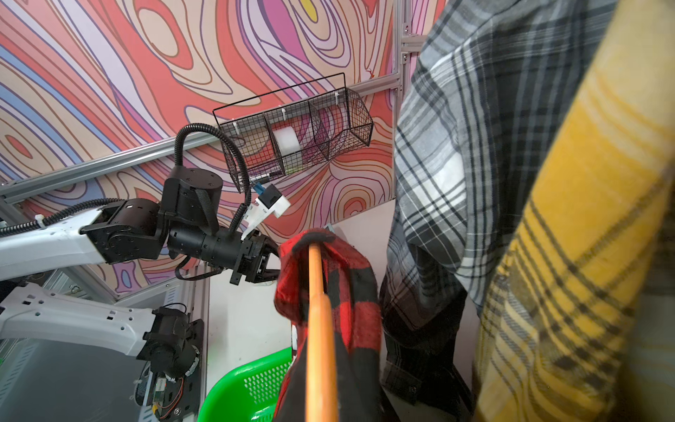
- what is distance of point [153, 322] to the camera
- 457 millimeters from the camera.
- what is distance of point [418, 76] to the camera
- 175 millimeters from the camera.
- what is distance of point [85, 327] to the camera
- 394 millimeters from the camera.
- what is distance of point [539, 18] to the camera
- 136 millimeters from the camera.
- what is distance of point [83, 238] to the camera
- 305 millimeters from the camera.
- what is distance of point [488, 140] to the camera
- 154 millimeters from the camera.
